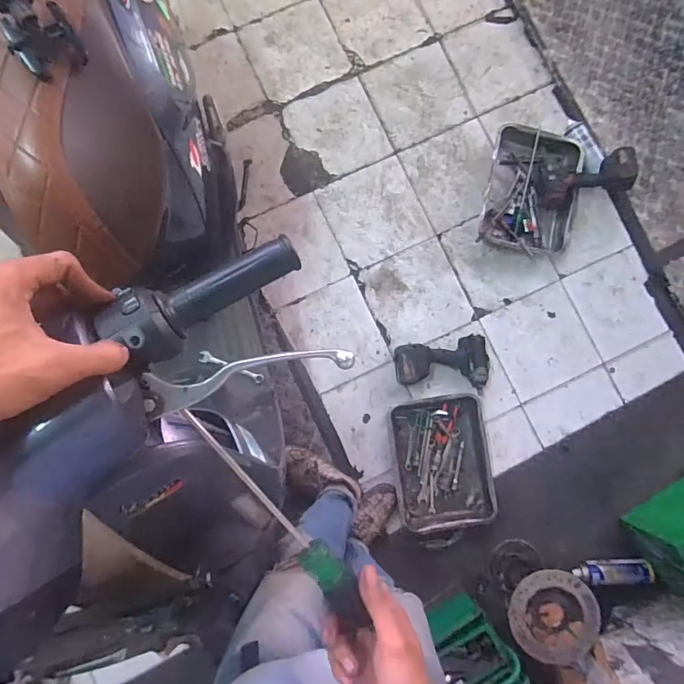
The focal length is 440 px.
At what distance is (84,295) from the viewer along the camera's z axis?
0.332m

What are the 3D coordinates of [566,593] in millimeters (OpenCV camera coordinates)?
(558, 625, 1093)

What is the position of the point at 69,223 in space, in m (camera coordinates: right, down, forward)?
(-0.404, -0.176, 0.655)

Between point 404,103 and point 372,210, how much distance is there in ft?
1.281

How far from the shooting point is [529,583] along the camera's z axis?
109.2 cm

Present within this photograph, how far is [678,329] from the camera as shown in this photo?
57.05 inches

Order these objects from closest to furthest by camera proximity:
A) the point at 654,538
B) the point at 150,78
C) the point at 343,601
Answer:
1. the point at 343,601
2. the point at 150,78
3. the point at 654,538

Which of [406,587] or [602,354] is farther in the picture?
[406,587]

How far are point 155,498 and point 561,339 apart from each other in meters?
1.331

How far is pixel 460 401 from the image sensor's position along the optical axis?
1.313 m

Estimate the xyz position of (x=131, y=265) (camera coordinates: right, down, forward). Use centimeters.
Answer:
(-36.4, -13.3, 76.3)

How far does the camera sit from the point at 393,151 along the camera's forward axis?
4.712 feet

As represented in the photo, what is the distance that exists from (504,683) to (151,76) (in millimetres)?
1560

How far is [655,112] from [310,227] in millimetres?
1233

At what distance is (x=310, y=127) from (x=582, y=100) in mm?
906

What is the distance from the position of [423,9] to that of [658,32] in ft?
2.629

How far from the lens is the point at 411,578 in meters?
1.583

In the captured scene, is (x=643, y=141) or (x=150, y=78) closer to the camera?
(x=150, y=78)

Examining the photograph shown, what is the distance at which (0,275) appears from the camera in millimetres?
276

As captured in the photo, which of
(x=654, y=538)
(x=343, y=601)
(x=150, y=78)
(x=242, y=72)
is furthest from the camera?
(x=242, y=72)

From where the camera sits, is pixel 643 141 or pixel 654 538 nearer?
pixel 654 538

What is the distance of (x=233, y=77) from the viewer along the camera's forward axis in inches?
56.80

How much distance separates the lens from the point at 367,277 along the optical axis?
141.5 cm
